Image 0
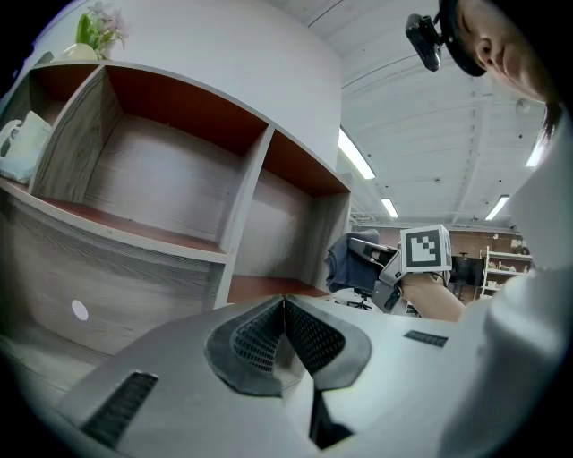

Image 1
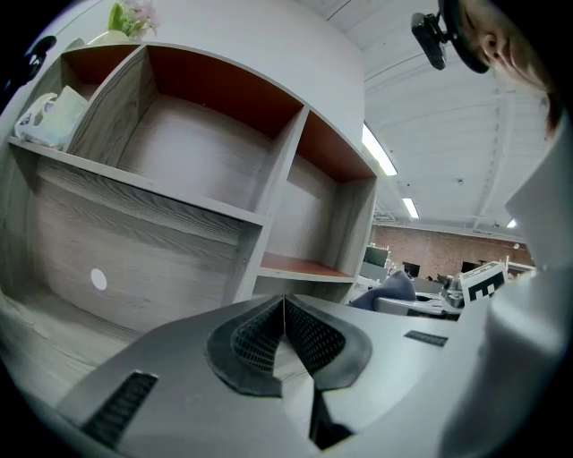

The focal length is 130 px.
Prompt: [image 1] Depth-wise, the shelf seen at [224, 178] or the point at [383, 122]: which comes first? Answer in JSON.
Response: {"result": "shelf seen at [224, 178]"}

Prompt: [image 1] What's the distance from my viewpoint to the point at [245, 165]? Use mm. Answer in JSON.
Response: {"result_mm": 271}

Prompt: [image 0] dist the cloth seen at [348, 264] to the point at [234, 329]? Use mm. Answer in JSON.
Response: {"result_mm": 272}

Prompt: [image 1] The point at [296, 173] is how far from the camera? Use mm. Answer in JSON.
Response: {"result_mm": 335}

